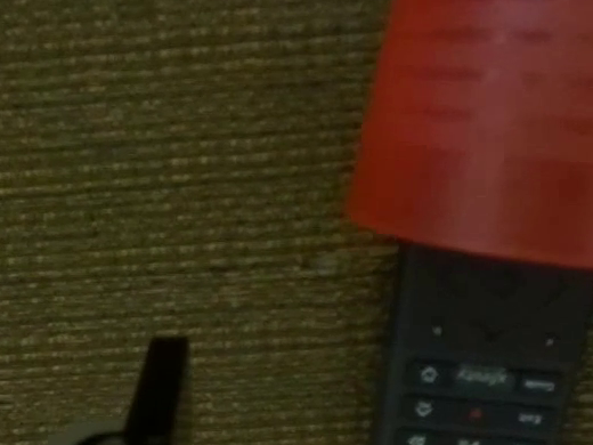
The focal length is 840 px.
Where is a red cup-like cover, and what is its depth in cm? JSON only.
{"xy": [560, 135], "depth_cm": 13.7}
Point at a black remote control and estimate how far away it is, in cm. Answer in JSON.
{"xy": [489, 317], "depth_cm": 19.1}
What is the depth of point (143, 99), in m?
0.20
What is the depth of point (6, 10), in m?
0.19
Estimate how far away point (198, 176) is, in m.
0.20
